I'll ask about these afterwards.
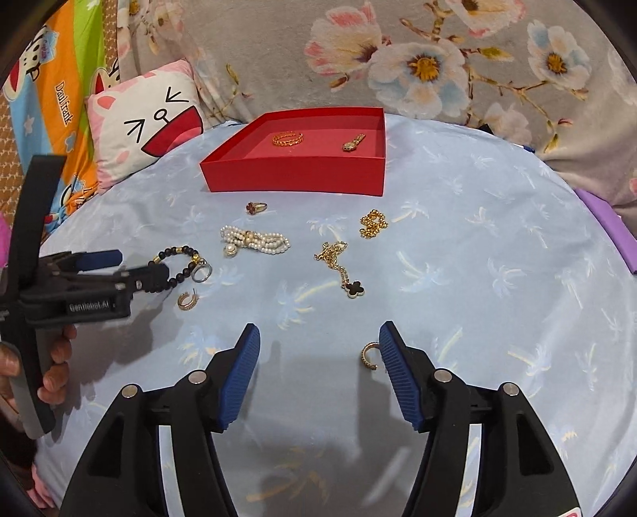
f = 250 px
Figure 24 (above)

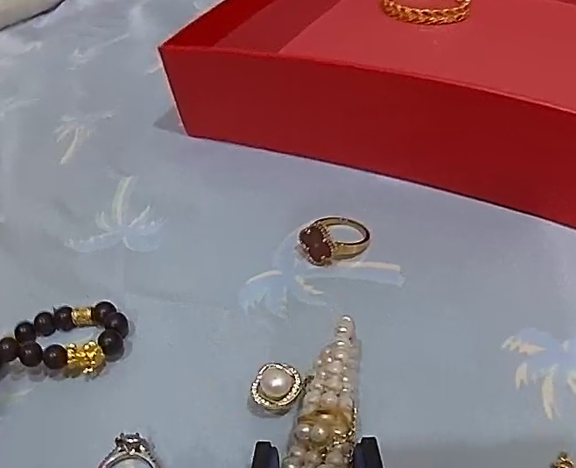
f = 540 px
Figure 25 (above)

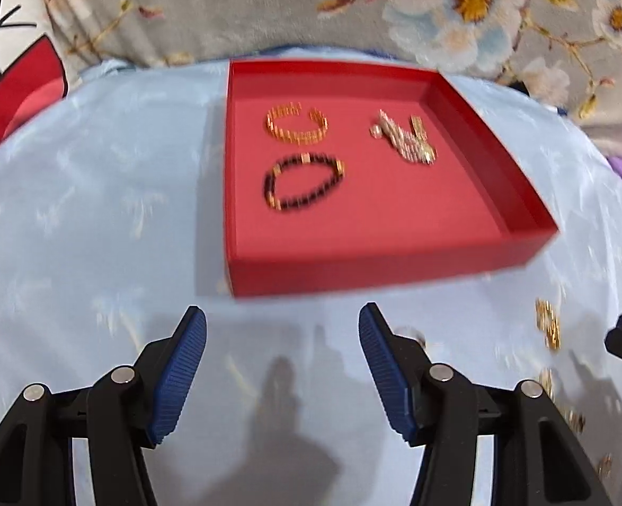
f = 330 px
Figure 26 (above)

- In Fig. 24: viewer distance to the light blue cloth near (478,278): 0.176 m
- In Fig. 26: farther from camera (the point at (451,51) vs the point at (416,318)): the point at (451,51)
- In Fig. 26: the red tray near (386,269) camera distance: 0.184 m
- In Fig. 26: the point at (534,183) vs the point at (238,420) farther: the point at (534,183)
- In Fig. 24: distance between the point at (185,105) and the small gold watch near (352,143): 0.498 m
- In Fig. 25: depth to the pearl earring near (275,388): 0.141 m
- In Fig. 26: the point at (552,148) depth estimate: 0.345 m
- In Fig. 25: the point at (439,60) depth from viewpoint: 0.276 m
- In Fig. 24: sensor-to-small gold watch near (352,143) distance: 0.360 m
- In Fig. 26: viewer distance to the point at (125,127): 0.278 m
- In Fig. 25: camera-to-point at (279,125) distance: 0.220 m
